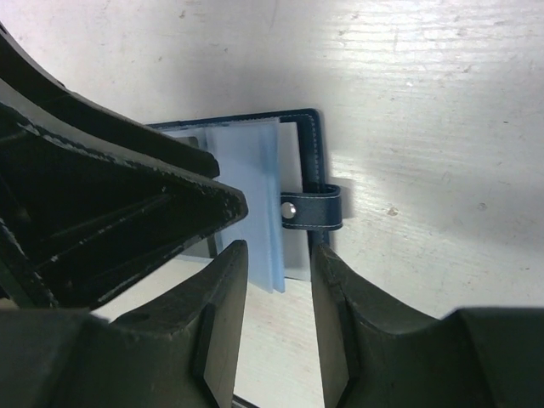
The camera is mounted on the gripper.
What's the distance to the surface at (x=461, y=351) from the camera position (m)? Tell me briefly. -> The range from the camera to the surface at (x=461, y=351) is 0.032 metres.
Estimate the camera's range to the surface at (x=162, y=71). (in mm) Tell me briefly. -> The z-distance from the camera to the surface at (x=162, y=71) is 250 millimetres.
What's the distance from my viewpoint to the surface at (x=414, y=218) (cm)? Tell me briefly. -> The range from the camera to the surface at (x=414, y=218) is 19.3 centimetres.
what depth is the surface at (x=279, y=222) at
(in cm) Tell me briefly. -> Seen from the camera, the surface at (x=279, y=222) lies at a depth of 21.8 centimetres.
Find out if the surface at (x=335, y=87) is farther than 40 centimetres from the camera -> nope
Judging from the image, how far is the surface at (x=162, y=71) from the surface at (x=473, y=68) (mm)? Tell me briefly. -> Measured point to point, the surface at (x=162, y=71) and the surface at (x=473, y=68) are 189 millimetres apart.
